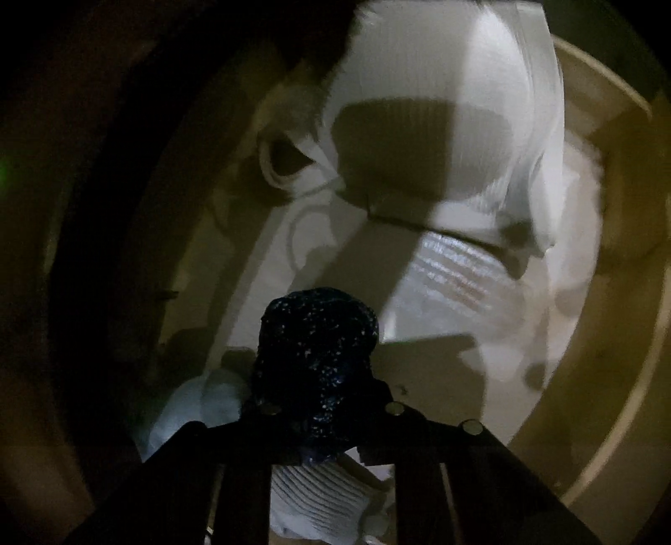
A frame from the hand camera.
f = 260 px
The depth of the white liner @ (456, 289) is 0.11m.
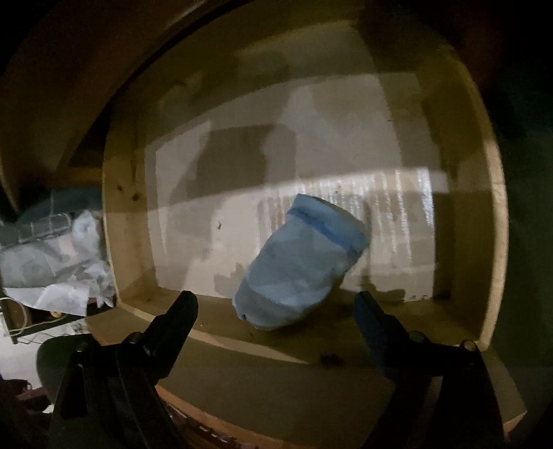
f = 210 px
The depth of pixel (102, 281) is 0.77m.
